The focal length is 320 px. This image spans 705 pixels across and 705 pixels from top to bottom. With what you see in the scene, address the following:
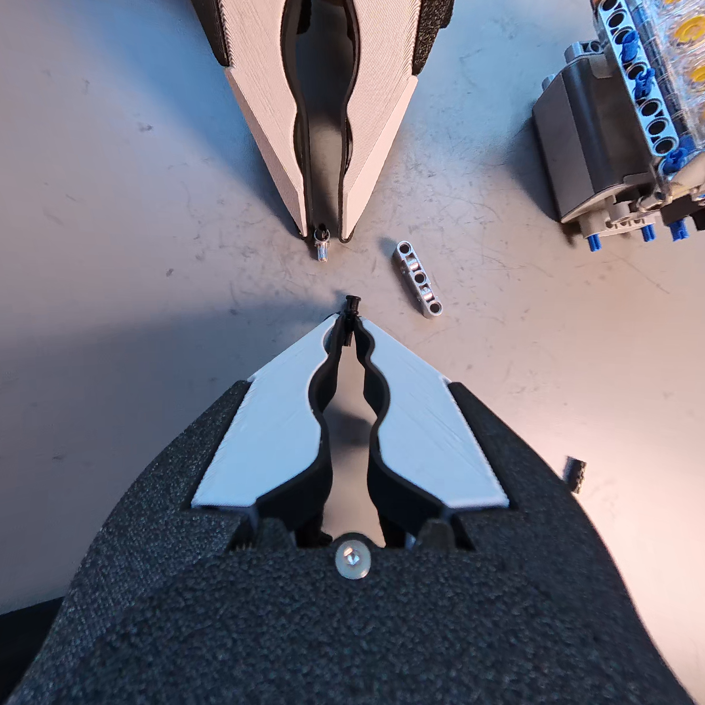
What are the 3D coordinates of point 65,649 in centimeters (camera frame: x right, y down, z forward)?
(-4.1, 4.2, 4.5)

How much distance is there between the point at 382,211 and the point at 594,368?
0.449 ft

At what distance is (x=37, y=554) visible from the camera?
0.13m

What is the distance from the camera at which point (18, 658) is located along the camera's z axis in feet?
0.37

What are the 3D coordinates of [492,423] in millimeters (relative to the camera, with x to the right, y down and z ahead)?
(36, 19, 83)

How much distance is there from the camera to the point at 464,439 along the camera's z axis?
0.256 feet

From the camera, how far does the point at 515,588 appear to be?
48 mm

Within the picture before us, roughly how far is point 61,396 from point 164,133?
131 mm

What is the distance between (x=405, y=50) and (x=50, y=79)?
0.17 m

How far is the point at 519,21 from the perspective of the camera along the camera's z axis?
0.18 metres

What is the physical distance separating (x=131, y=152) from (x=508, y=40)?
0.21 m

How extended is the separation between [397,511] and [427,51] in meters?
0.14

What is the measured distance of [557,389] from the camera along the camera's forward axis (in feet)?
0.53

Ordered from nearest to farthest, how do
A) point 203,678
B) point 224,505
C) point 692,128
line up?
1. point 203,678
2. point 224,505
3. point 692,128

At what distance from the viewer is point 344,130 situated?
0.12m

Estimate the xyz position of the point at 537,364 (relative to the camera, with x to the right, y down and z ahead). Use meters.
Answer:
(0.094, 0.007, 0.163)

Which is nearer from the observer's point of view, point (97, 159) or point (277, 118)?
point (277, 118)

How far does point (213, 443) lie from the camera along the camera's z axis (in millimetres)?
76

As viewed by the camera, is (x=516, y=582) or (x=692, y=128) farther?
(x=692, y=128)

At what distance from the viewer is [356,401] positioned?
0.498ft

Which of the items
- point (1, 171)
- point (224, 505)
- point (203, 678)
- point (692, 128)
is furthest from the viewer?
point (1, 171)

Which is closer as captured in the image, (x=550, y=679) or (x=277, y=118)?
(x=550, y=679)

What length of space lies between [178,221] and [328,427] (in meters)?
0.12
